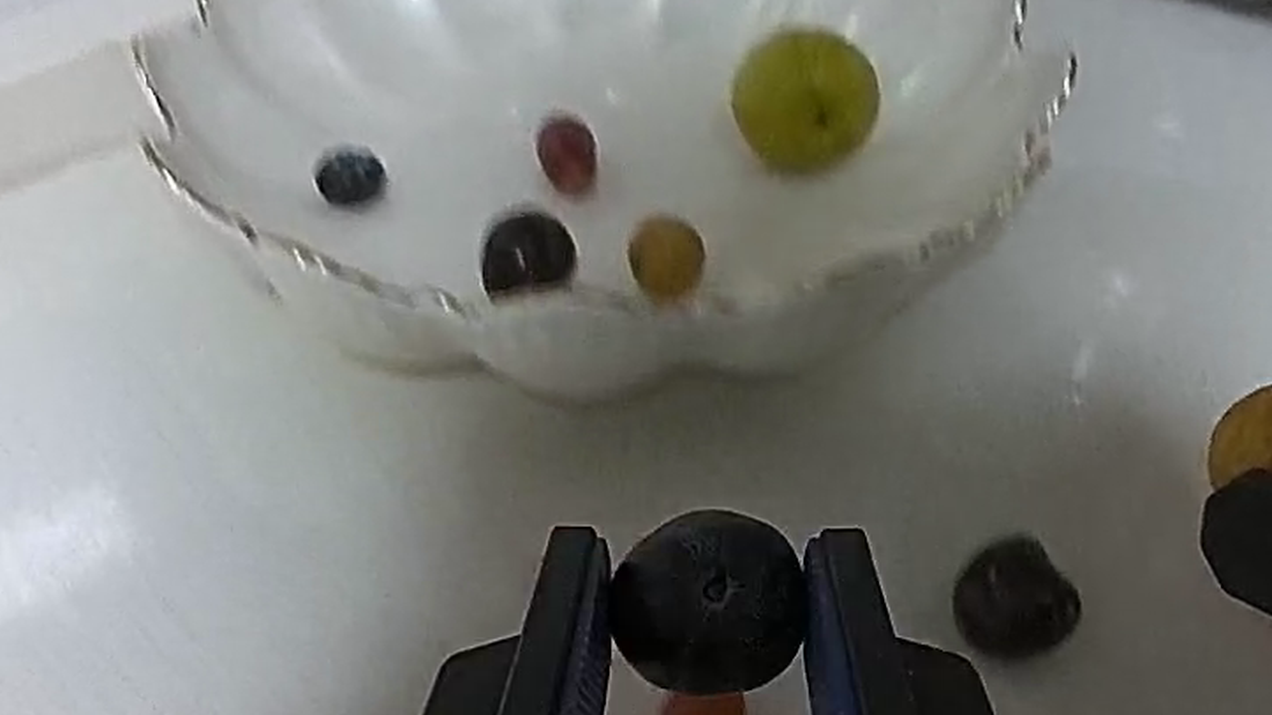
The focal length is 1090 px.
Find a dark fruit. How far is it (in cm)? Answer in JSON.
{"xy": [710, 622], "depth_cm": 11.4}
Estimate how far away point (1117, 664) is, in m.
0.232
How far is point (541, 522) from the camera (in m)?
0.259
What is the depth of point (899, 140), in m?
0.355
